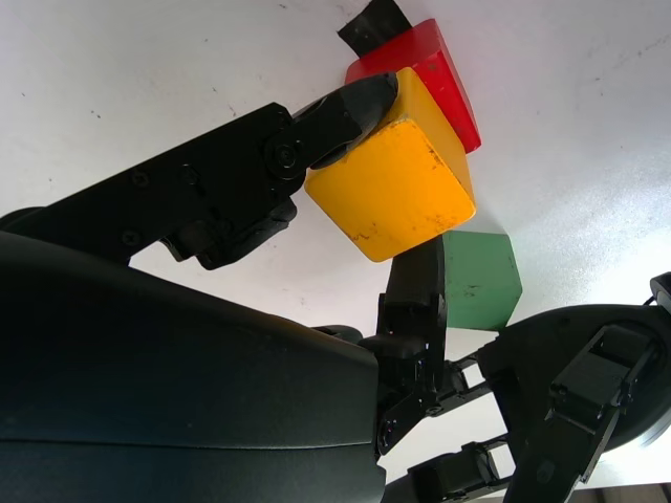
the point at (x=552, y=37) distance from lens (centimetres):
19.8
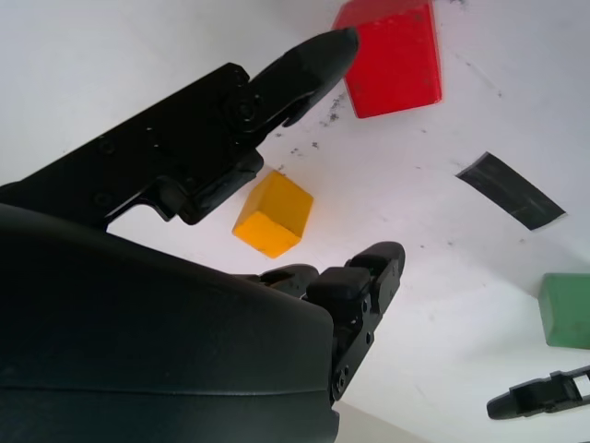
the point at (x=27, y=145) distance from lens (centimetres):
38.7
